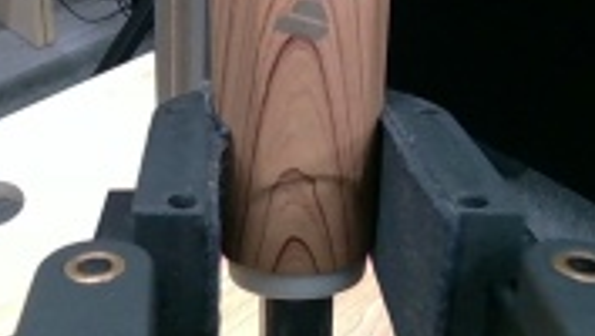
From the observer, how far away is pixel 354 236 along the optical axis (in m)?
0.097

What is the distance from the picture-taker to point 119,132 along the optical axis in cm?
59.6

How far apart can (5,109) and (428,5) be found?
0.909m

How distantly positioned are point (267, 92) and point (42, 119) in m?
0.549

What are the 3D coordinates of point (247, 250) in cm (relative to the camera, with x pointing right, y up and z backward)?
(-0.7, -1.1, -9.7)

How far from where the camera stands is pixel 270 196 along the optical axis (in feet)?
0.309

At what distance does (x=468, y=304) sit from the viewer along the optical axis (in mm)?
79

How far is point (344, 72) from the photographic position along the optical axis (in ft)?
0.303

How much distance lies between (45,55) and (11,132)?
120.3 cm

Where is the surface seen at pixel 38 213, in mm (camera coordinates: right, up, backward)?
(-189, -33, -517)

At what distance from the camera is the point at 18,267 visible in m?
0.478

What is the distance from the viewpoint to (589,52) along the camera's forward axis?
1.205 m

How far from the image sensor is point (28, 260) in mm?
483

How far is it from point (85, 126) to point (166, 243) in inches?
21.73

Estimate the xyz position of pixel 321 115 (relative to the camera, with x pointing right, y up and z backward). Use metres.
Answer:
(0.003, 0.007, -0.093)

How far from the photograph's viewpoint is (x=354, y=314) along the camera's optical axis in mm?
485
